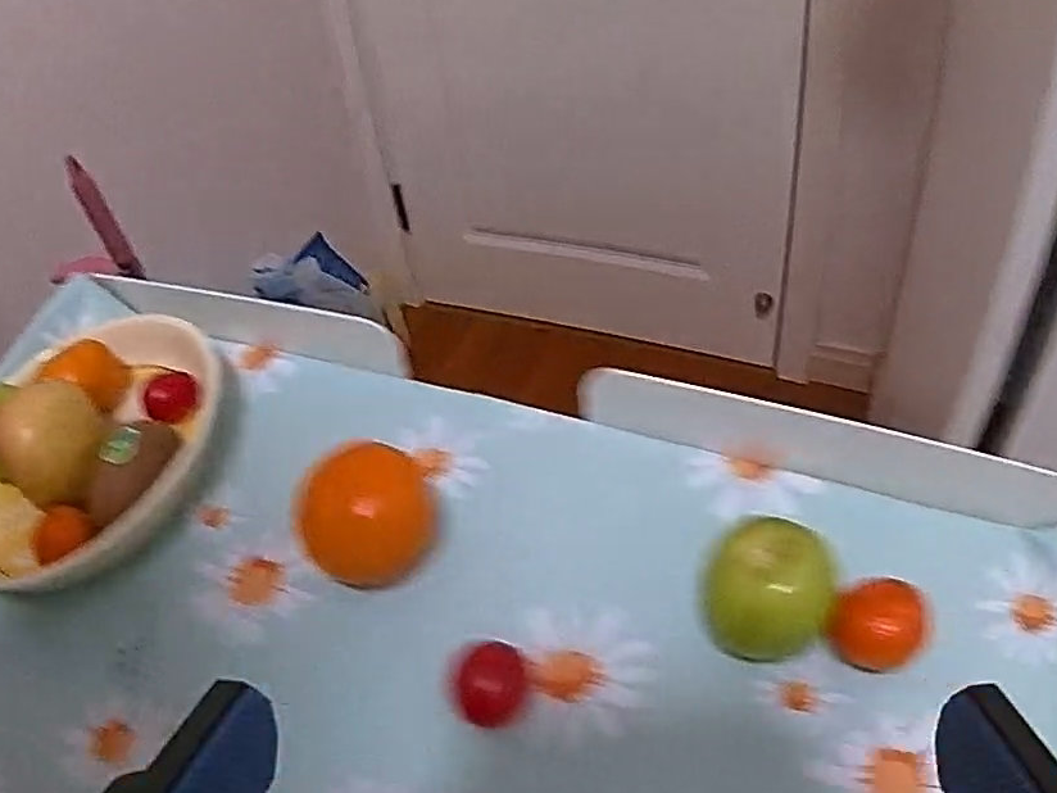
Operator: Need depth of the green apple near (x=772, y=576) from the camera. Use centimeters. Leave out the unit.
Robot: 27
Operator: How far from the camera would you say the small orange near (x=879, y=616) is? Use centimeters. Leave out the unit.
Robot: 28
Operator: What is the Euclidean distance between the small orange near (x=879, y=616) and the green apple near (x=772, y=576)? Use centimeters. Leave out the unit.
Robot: 5
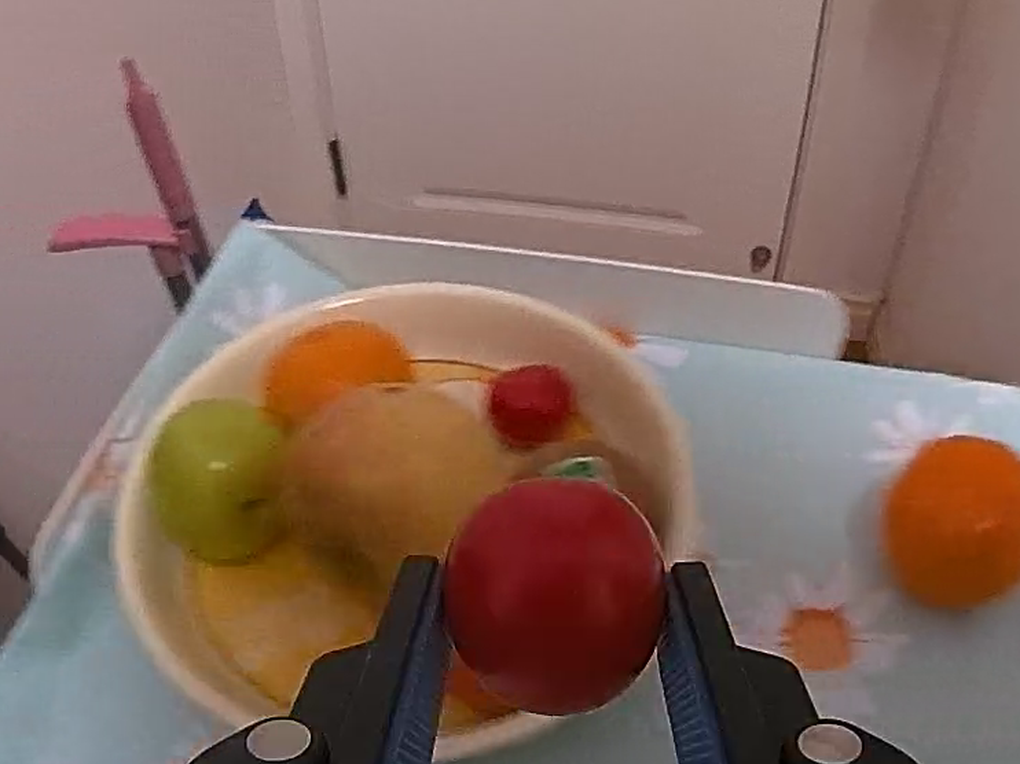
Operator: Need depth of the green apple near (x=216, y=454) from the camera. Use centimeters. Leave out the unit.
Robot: 26
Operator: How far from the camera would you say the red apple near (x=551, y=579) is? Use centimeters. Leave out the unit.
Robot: 11
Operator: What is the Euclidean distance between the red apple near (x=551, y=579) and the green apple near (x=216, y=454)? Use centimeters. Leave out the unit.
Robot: 19
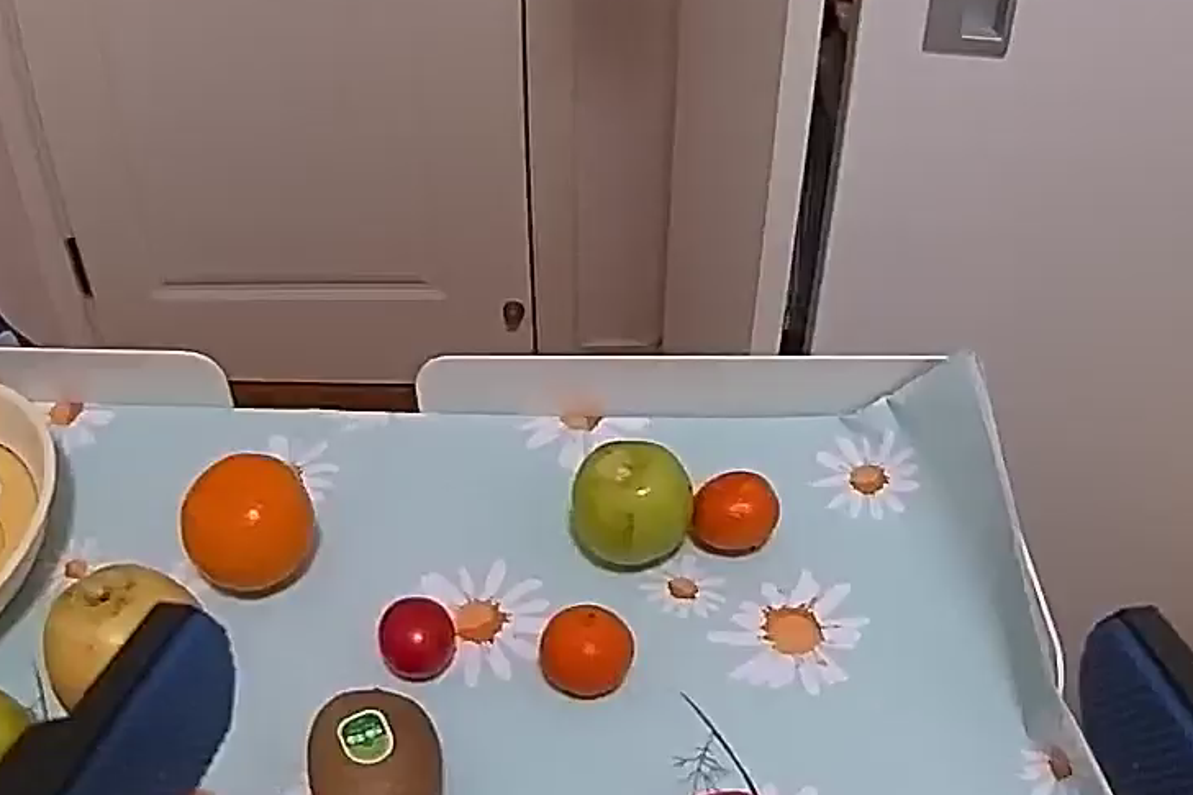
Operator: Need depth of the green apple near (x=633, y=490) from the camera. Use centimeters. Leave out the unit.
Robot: 41
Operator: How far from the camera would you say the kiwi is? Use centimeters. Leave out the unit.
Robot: 31
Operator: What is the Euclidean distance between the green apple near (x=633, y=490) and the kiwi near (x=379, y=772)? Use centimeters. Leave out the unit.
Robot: 16
